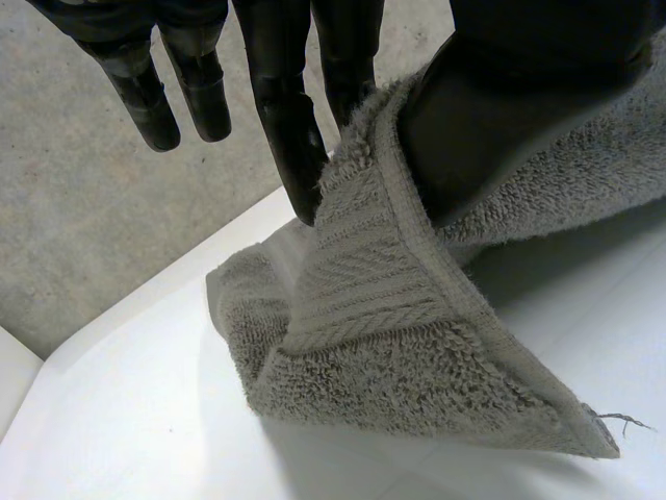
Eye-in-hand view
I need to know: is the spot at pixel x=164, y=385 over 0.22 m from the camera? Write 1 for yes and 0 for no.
1
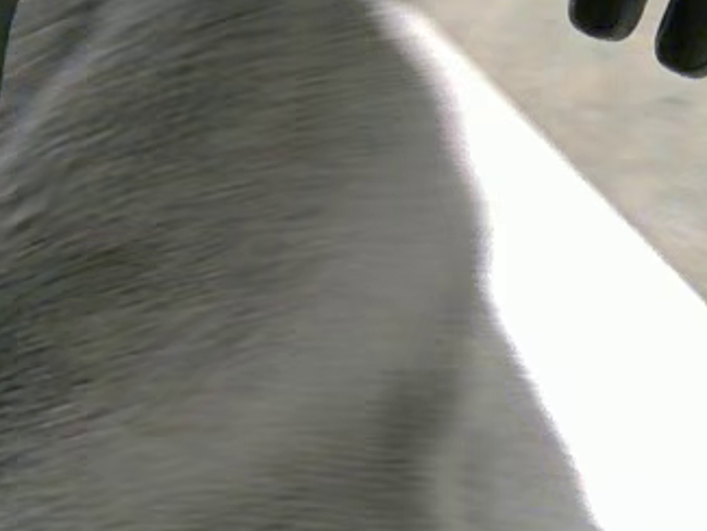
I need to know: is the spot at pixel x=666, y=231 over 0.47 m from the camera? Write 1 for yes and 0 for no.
1
